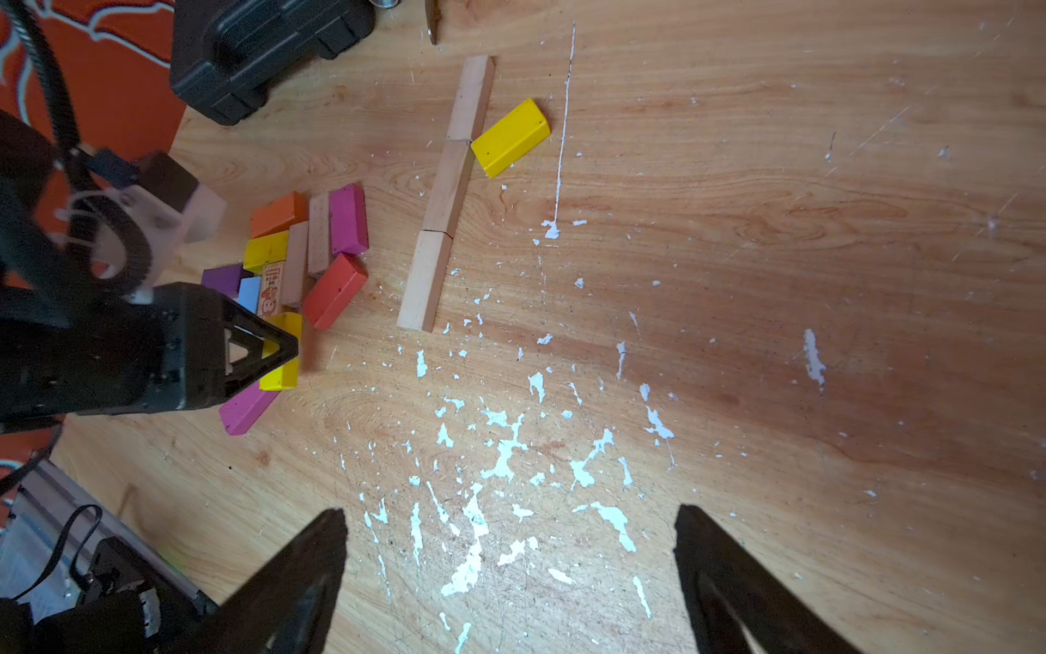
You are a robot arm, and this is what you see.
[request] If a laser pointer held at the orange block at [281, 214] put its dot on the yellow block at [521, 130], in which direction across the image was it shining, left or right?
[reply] Right.
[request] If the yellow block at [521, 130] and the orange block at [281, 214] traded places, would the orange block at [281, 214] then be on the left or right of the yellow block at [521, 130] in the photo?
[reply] Right.
